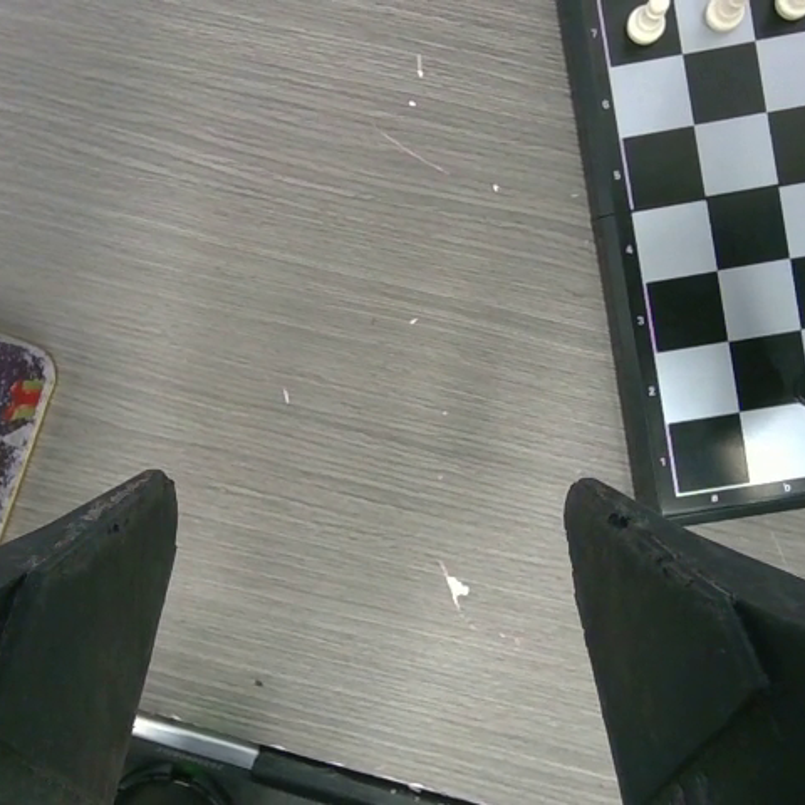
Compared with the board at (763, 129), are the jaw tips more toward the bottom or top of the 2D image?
Bottom.
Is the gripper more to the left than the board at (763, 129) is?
Yes.
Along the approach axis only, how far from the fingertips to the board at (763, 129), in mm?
Approx. 212 millimeters.
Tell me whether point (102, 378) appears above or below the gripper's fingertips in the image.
Above.
